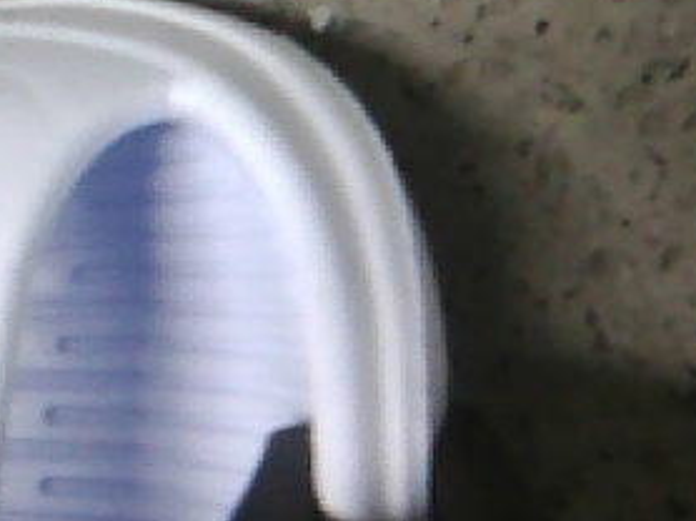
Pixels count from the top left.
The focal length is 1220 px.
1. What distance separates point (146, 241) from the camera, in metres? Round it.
I'd say 0.14 metres.
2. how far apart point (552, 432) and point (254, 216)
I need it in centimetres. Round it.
Looks like 4 centimetres.
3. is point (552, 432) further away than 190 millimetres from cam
No.
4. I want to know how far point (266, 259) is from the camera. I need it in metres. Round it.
The depth is 0.13 metres.
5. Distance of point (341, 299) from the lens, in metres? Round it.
Around 0.11 metres.
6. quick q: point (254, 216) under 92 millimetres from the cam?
No.
